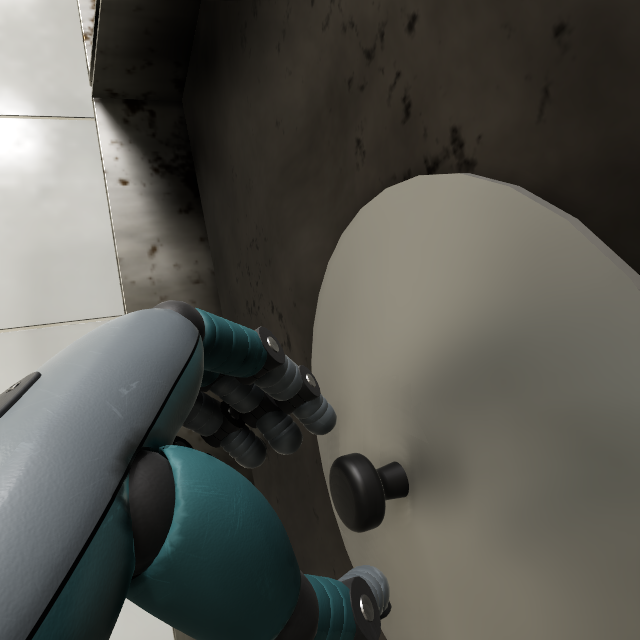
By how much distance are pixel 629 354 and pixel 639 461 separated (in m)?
0.025

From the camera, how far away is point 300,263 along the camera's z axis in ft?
1.018

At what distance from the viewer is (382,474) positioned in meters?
0.194

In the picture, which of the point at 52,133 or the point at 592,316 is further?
the point at 52,133

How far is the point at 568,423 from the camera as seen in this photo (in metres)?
0.134

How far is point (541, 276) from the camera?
140 mm

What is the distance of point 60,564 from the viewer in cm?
7.1

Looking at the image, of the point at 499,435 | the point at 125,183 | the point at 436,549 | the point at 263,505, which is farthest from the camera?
the point at 125,183

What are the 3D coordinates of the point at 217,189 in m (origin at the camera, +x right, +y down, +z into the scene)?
(-0.093, -0.119, 0.467)

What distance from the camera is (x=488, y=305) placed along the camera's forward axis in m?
0.156

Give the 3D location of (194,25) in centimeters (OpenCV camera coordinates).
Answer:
(-11.3, -26.4, 46.1)

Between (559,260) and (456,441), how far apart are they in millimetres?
67

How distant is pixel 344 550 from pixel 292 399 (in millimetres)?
156

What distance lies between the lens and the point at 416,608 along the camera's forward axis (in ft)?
0.687

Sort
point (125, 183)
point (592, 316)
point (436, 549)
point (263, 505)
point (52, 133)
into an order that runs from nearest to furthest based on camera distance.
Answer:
point (263, 505) < point (592, 316) < point (436, 549) < point (125, 183) < point (52, 133)

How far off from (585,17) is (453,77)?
50 mm

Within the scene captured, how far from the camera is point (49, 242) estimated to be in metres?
0.761

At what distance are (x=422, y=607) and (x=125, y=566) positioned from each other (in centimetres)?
16.1

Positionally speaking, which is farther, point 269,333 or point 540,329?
point 269,333

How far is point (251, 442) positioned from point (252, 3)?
0.916 feet

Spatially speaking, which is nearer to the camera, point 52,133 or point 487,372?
point 487,372

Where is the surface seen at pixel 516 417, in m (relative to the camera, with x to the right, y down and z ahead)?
(0.056, 0.028, 0.147)

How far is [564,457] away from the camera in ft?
0.445
